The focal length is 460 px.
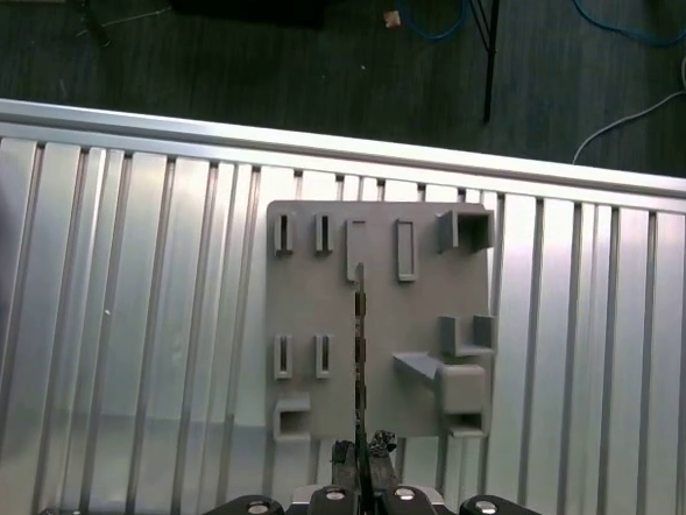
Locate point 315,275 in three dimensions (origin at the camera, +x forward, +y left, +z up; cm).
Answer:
(42.1, 2.6, -1.7)

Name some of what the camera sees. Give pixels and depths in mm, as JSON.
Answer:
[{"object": "grey fixture plate", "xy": [412, 316], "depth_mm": 427}]

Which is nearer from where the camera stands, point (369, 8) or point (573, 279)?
point (573, 279)

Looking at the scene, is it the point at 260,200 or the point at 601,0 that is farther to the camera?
the point at 601,0

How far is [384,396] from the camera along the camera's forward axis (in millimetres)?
419

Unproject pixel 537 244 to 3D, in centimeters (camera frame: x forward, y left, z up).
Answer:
(45.7, -19.0, 1.3)

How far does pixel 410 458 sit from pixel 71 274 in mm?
351

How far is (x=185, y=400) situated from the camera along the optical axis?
0.405m

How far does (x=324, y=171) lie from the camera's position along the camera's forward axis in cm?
43.8

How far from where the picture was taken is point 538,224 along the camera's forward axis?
46.0 centimetres

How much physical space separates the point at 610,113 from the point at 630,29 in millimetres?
275

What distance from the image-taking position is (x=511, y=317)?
1.456 ft

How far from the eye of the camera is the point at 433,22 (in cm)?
133.6

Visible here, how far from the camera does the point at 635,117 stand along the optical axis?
54.36 inches

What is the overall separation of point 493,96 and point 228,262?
1.153m

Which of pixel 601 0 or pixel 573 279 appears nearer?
pixel 573 279

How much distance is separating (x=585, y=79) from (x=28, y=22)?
1.570 m

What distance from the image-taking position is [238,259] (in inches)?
16.60
